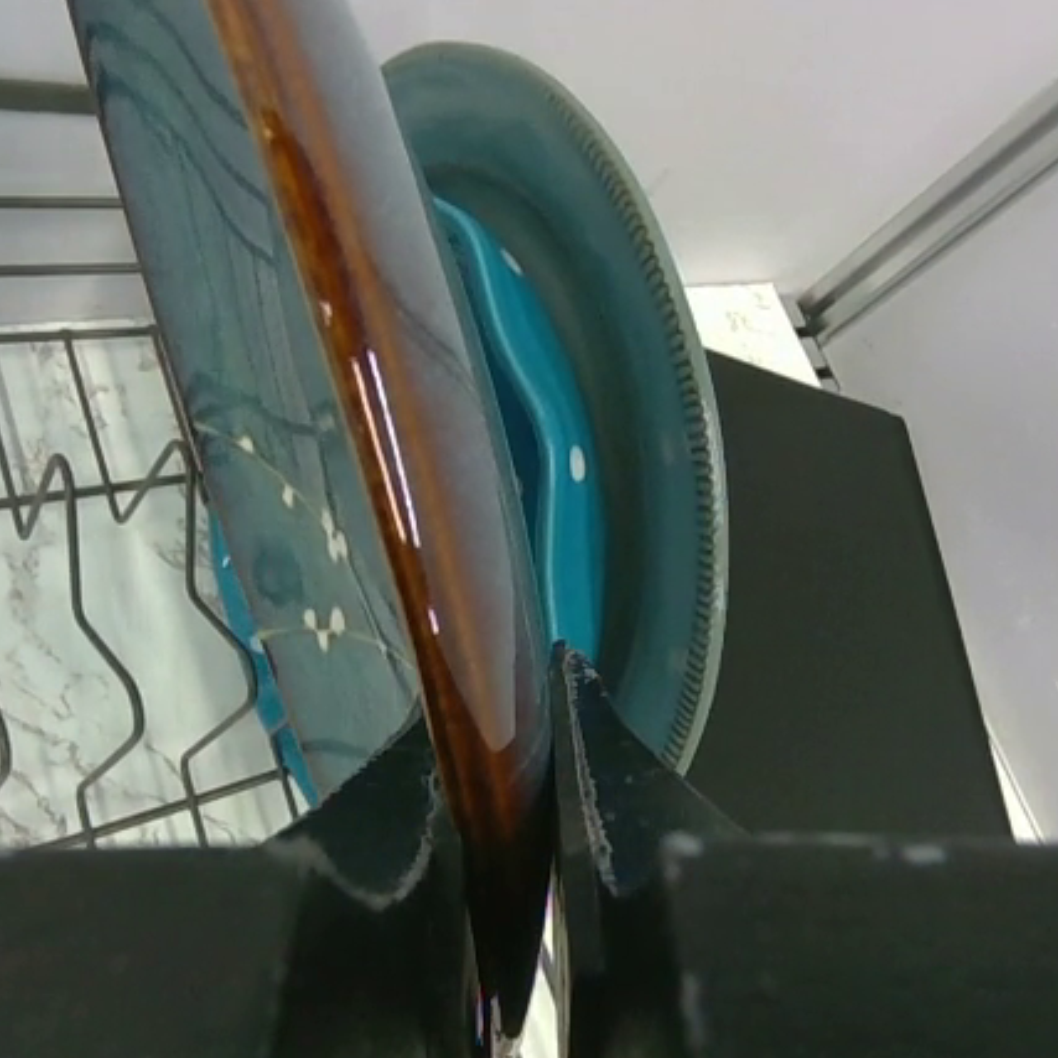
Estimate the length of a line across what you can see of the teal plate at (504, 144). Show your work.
Physical span ≈ 14.5 cm
Edge pixels: (483, 48), (715, 680)
Span in pixels = √((715 - 483)² + (680 - 48)²) = 673 px
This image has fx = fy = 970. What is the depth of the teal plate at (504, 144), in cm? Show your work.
Depth = focal length · physical span / span in pixels = 970 · 14.5 / 673 = 20.9 cm
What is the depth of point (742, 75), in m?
0.38
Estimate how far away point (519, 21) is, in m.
0.31
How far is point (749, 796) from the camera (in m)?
0.41
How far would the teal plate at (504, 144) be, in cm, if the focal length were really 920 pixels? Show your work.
Depth = focal length · physical span / span in pixels = 920 · 14.5 / 673 = 19.8 cm
